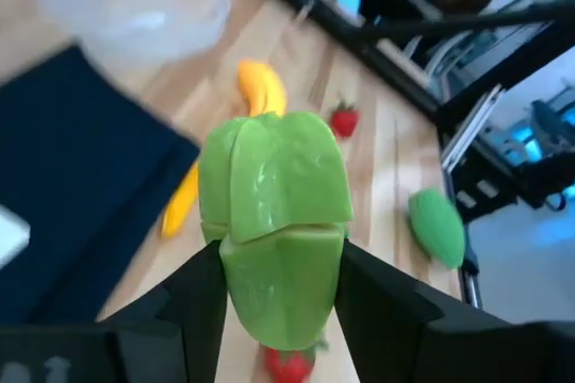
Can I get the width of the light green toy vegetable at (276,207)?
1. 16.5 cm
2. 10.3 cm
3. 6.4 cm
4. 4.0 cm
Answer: 4. 4.0 cm
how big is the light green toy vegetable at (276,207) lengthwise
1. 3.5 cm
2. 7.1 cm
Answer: 2. 7.1 cm
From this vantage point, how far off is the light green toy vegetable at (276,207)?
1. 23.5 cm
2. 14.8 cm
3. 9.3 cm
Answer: 3. 9.3 cm
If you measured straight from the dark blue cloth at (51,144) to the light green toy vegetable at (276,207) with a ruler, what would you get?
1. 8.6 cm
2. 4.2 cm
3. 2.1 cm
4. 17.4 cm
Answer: 4. 17.4 cm
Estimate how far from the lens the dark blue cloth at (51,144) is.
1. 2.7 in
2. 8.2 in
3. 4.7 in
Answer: 2. 8.2 in
